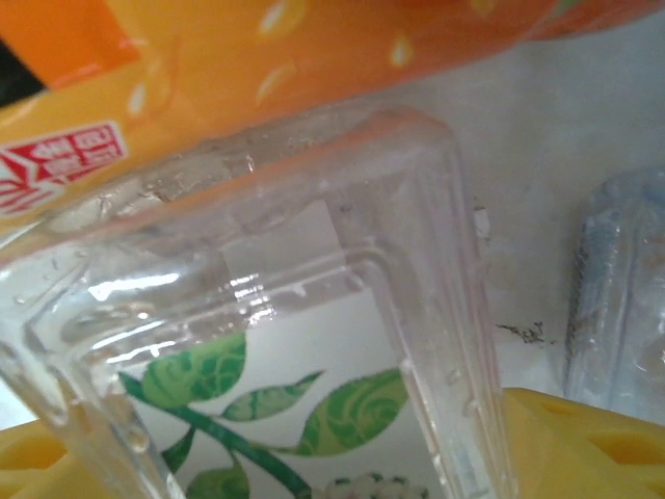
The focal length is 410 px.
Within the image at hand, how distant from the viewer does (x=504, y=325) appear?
0.114m

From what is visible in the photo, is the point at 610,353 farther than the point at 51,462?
Yes

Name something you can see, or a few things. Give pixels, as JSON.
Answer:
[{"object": "crushed clear bottle", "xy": [613, 291]}, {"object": "clear square-shouldered leaf-label bottle", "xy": [312, 343]}]

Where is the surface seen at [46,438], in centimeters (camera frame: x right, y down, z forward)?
(-5.0, 3.2, 7.1)

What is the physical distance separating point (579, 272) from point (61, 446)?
124 millimetres

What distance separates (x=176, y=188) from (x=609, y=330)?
125 millimetres

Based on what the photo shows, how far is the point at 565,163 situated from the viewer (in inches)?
3.87

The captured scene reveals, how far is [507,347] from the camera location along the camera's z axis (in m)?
0.117

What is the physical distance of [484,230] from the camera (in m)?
0.102

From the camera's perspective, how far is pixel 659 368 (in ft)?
0.420

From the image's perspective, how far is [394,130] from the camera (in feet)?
0.290

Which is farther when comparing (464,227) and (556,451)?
(464,227)

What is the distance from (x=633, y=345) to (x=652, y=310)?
0.013 meters

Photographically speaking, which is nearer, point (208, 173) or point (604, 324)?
point (208, 173)

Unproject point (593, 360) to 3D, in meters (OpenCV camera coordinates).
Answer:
(0.080, 0.032, 0.123)

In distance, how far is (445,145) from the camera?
0.302ft

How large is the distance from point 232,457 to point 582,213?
0.099 m

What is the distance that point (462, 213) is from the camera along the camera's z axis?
98 millimetres
